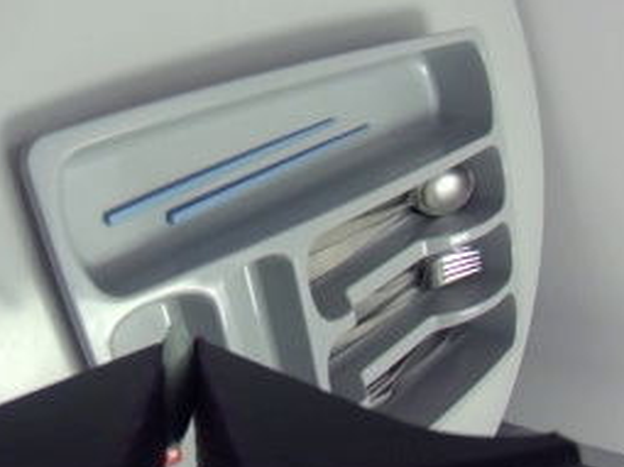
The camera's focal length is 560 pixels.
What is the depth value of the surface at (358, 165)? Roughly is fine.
40 cm

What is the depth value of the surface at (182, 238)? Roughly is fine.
30 cm

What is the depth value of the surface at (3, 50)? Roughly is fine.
23 cm

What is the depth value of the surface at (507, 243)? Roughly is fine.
46 cm

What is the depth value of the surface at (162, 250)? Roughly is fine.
29 cm

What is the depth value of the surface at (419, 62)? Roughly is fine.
45 cm

